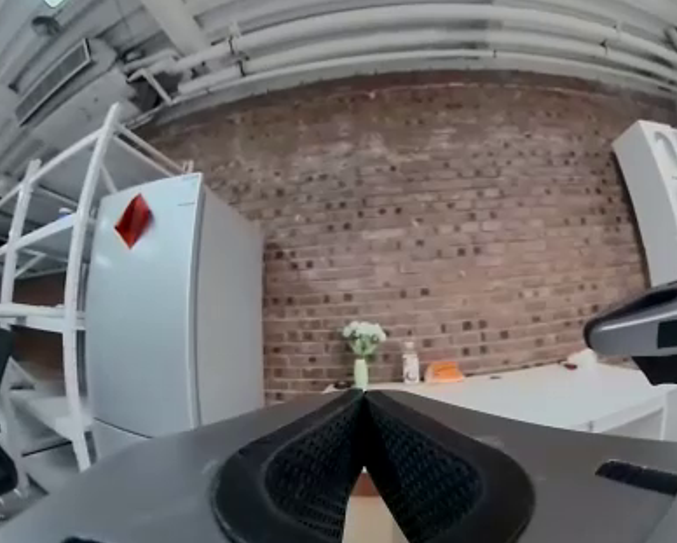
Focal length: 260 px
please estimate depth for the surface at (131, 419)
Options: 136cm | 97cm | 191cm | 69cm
69cm
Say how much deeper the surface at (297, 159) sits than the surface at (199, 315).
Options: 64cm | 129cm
64cm
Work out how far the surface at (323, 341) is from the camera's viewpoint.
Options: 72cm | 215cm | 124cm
124cm
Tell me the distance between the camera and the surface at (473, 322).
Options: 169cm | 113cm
113cm
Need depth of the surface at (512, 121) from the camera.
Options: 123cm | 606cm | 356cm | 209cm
123cm
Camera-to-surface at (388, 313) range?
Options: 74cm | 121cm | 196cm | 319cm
121cm
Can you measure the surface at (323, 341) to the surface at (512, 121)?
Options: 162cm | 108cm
162cm
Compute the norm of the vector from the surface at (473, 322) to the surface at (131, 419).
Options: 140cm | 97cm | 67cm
140cm
